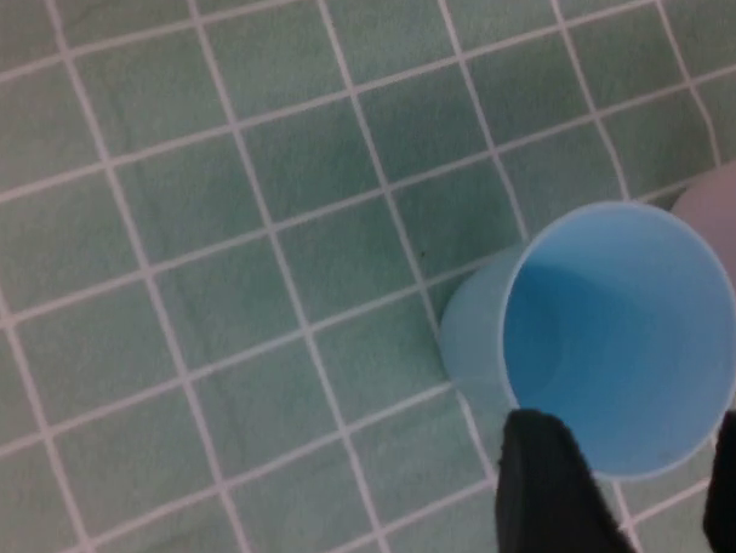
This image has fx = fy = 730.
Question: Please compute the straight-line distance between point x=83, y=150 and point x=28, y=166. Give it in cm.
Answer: 1.9

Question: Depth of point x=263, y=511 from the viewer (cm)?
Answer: 25.4

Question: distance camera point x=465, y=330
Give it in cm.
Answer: 24.2

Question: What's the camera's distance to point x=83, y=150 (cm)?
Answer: 25.8

